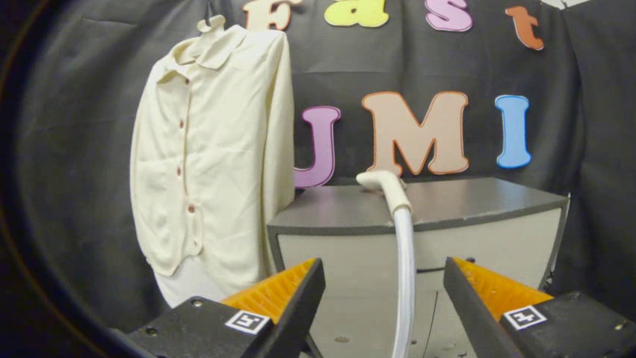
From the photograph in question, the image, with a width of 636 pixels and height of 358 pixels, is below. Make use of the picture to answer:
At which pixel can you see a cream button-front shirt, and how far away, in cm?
(213, 152), 41.5 cm

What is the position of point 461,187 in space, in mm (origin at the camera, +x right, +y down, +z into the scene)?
(327, 29, 496)

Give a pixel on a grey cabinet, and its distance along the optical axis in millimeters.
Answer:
[471,200], 384 millimeters

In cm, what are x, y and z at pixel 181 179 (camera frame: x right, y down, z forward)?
(-27.3, 0.6, 43.0)

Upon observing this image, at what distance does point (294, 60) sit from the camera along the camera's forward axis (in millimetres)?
740

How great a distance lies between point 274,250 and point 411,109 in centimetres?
61.2

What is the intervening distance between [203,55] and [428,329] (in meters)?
0.764

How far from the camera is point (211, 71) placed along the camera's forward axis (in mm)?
409

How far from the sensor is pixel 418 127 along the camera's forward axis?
698 mm

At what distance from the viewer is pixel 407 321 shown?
23.3 cm

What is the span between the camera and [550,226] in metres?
0.285

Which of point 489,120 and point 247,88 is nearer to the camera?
point 247,88

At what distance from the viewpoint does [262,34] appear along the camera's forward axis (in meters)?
0.410

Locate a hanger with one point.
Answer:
[211, 24]

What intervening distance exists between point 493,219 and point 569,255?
3.478 ft

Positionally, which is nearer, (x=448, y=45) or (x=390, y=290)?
(x=390, y=290)

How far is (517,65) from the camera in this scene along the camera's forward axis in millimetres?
581

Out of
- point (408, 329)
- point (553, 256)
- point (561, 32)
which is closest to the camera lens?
point (408, 329)

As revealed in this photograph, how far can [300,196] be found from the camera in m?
0.556

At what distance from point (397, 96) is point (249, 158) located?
527 millimetres
